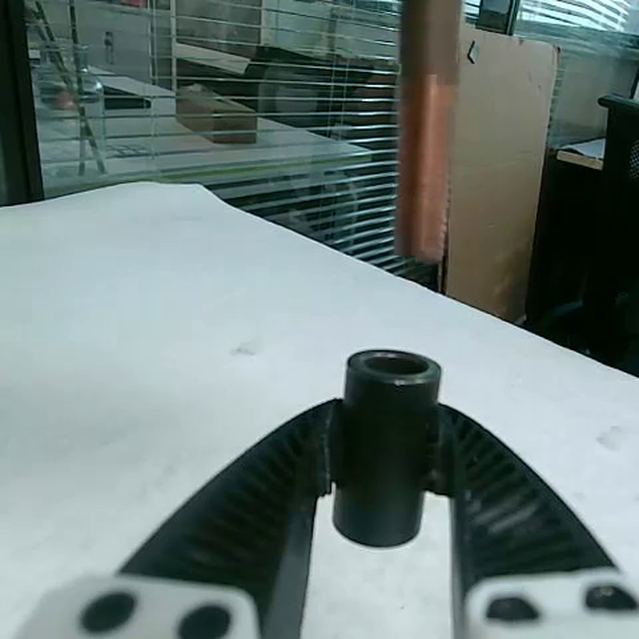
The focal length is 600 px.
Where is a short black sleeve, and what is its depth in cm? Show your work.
Location: (392, 439)
Opposite edges: (378, 546), (391, 351)
Size in pixels = sqrt((391 - 378)**2 + (546 - 351)**2) = 195 px
True size ~ 4.3 cm
Distance from the camera = focal length * true size / size in pixels = 600 * 4.3 / 195 = 13.2 cm
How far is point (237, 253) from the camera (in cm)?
54.5
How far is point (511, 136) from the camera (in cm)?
113.6
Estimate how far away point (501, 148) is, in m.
1.13
